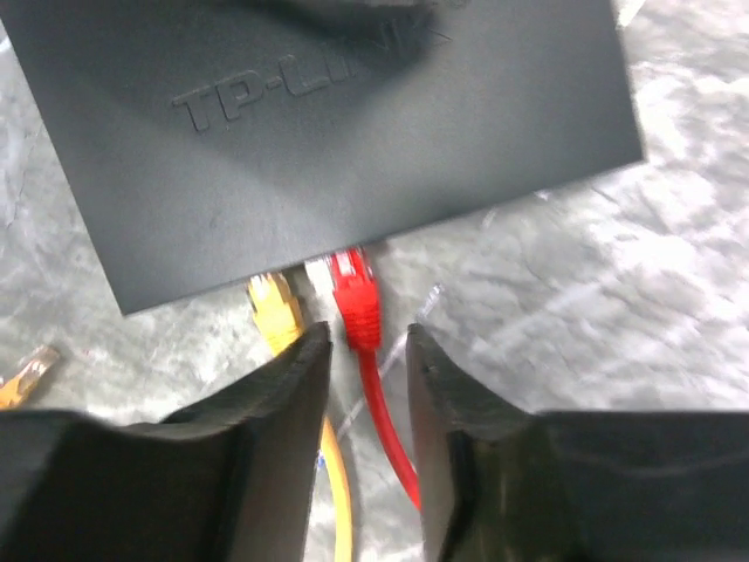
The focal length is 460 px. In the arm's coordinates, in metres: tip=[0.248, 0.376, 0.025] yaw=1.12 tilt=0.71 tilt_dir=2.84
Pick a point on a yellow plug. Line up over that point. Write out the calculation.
Yellow plug: at (276, 316)
Where the gripper would land: (366, 335)
Error right in the image ≈ -0.028 m
Error up in the image ≈ 0.007 m
Image right, in the arm's axes = (cos(yaw), sin(yaw)) = (cos(1.12), sin(1.12)) = (0.436, 0.900)
Image up, in the arm's axes = (-sin(yaw), cos(yaw)) = (-0.900, 0.436)
Move = error right × image right + error up × image up = -0.028 × (0.436, 0.900) + 0.007 × (-0.900, 0.436) = (-0.019, -0.022) m
New position = tip + move = (0.248, 0.376) + (-0.019, -0.022) = (0.229, 0.354) m
Length of the move = √((-0.019)² + (-0.022)²) = 0.029 m
Lined up before the move (within 0.02 m)? 0.029 ≥ 0.02, so no
